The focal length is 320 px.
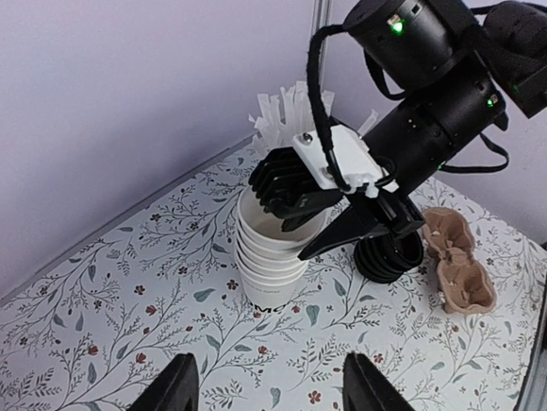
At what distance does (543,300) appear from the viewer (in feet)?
1.47

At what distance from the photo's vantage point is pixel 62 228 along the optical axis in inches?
18.38

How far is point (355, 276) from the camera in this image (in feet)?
1.59

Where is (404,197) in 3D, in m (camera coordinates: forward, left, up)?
(0.226, -0.097, 0.006)

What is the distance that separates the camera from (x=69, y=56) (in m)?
0.34

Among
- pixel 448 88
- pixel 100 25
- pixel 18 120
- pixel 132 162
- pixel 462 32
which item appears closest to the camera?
pixel 462 32

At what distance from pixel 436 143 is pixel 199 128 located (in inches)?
19.74

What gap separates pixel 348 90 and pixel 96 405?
2.737 feet

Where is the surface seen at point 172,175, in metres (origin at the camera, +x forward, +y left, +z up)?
(0.624, 0.204, 0.061)

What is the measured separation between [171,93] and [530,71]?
517 mm

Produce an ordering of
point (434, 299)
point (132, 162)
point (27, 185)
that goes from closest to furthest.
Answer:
point (27, 185), point (434, 299), point (132, 162)

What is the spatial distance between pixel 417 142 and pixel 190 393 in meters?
0.20

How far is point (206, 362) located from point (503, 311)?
49.0 cm

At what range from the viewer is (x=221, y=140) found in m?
0.68

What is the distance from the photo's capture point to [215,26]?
1.664 feet

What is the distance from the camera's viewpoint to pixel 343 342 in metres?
0.41

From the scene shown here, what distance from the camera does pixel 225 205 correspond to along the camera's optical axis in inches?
22.64

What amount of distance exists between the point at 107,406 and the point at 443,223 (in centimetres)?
61.5

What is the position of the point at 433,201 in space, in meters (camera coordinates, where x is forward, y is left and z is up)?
(0.616, -0.334, 0.008)

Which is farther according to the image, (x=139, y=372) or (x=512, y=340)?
(x=512, y=340)

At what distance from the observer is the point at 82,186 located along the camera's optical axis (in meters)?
0.47

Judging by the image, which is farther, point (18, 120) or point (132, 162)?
point (132, 162)

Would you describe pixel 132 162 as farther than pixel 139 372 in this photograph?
Yes
